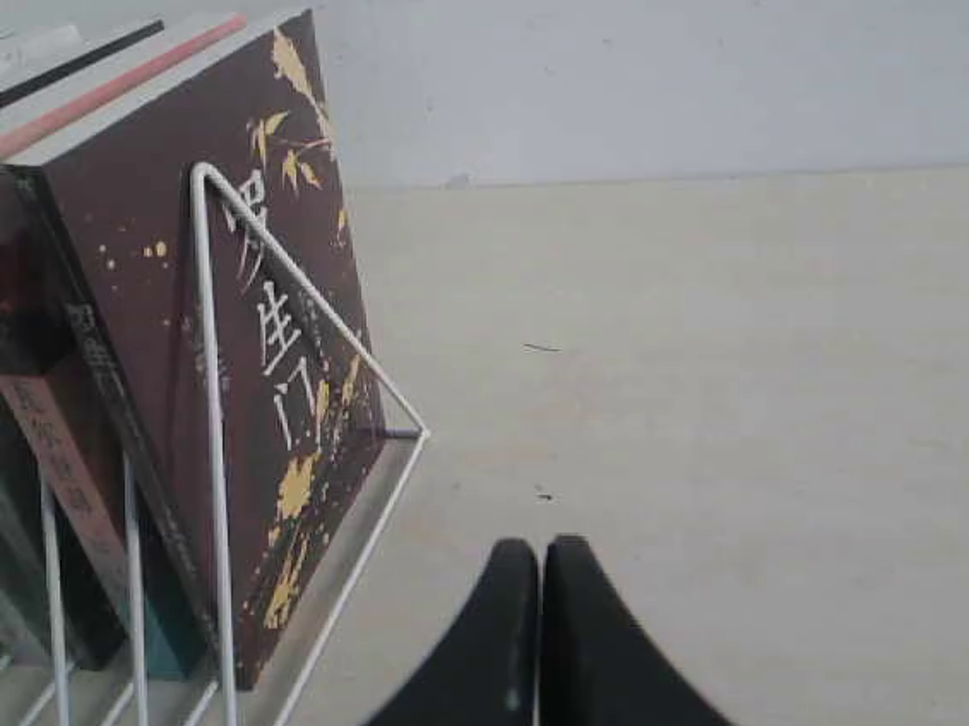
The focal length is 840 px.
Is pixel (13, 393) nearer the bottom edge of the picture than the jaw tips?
no
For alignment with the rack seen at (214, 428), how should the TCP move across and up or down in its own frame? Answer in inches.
left by 3.9 in, down by 1.4 in
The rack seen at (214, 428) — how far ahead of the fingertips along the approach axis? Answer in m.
0.137 m
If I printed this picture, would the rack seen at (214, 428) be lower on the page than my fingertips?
no
